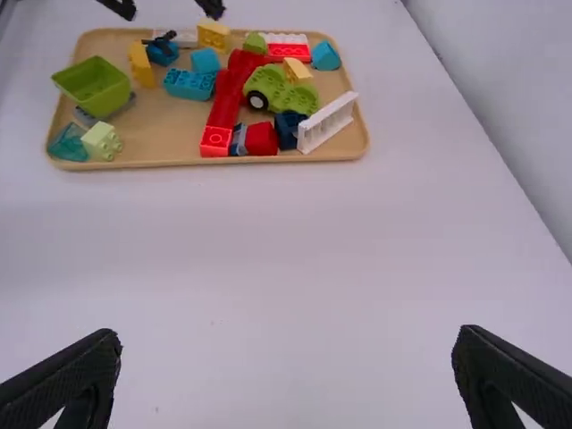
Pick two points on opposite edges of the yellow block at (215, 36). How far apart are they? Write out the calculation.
Physical size ≈ 5.2 cm
Edge pixels: (196, 30), (228, 41)
Size in pixels = sqrt((228 - 196)^2 + (41 - 30)^2) = 34 px
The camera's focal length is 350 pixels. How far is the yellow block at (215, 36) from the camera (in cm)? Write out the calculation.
Depth = focal length * physical size / size in pixels = 350 * 5.2 / 34 = 53.5 cm
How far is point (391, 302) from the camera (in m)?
0.34
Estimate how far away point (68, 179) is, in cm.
38.0
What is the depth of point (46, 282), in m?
0.32
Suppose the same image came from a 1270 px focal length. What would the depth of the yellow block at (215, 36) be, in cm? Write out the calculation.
Depth = focal length * physical size / size in pixels = 1270 * 5.2 / 34 = 194.2 cm
